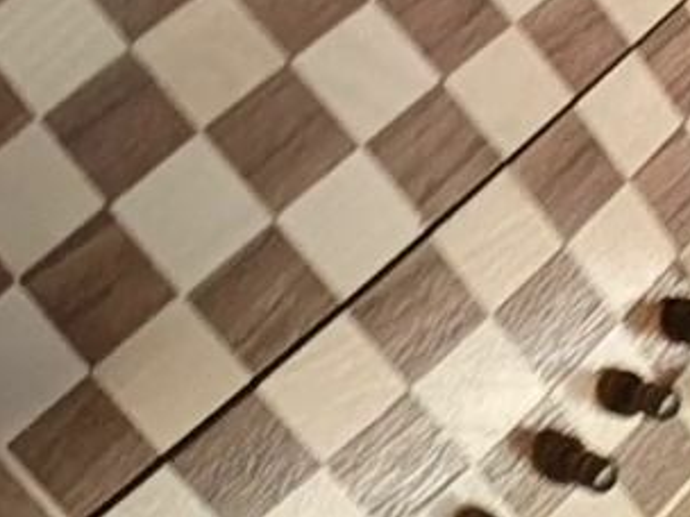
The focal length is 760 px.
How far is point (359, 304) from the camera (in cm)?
20.0
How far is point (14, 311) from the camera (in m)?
0.185
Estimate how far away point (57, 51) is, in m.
0.190
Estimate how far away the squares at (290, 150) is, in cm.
20.2
